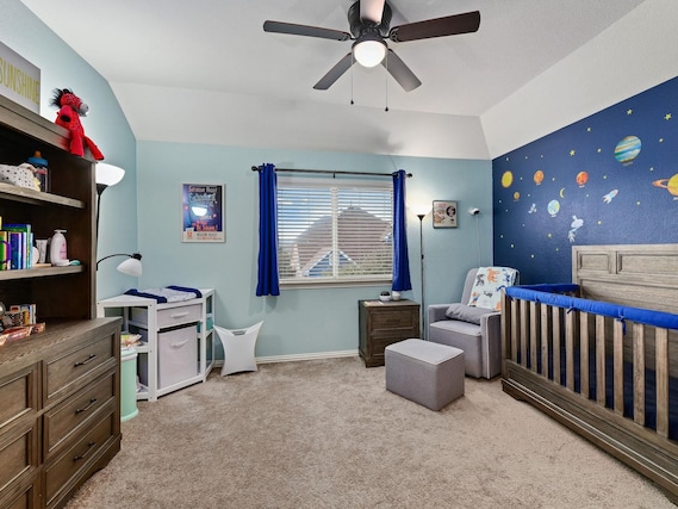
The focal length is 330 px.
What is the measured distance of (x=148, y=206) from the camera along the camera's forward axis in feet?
11.2

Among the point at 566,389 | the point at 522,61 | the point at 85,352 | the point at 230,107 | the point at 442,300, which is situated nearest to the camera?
the point at 85,352

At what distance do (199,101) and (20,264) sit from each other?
2108 mm

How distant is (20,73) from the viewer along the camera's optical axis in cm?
195

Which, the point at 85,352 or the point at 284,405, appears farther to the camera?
the point at 284,405

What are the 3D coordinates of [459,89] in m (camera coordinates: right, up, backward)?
(1.12, 1.53, -3.02)

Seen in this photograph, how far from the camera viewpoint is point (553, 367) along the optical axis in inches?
88.9

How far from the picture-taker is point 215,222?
139 inches

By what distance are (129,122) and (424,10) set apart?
112 inches

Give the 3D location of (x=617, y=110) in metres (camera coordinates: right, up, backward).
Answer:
(2.20, 1.14, -2.50)

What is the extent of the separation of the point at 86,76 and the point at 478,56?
2976mm

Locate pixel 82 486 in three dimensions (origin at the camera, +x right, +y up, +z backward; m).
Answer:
(-1.30, -1.19, -1.75)

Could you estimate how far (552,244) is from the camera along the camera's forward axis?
318cm

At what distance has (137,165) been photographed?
3419 mm

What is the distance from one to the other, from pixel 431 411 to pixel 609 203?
2.20 m

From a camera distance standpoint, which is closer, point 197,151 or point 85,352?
point 85,352

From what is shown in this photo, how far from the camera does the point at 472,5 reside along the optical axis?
6.37 feet

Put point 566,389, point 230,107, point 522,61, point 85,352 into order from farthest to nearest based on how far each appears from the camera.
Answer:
1. point 230,107
2. point 522,61
3. point 566,389
4. point 85,352

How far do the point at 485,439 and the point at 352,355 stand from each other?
191 centimetres

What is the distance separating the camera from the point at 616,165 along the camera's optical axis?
2524 millimetres

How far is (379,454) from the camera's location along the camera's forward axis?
1.92 m

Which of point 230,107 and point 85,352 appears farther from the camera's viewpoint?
point 230,107

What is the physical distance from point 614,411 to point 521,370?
30.8 inches
